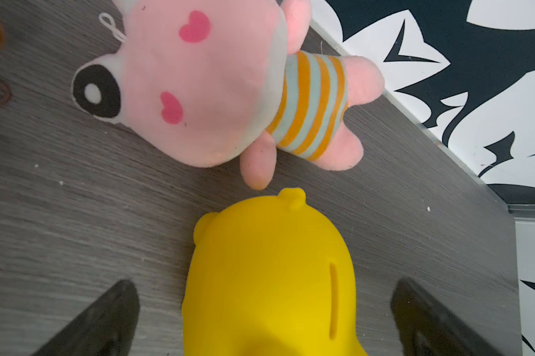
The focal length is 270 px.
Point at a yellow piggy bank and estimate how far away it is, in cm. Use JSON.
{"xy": [267, 308], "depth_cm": 11.3}
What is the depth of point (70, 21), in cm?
17.4
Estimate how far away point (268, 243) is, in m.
0.124
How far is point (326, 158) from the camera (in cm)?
22.7
